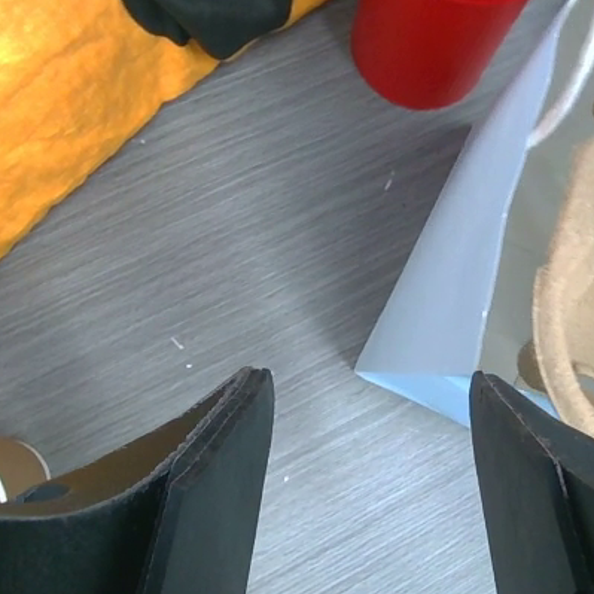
For alignment with the red cup, the direction of travel is right.
For the fingertips to be even with the red cup, the arm must advance 26.1 cm.
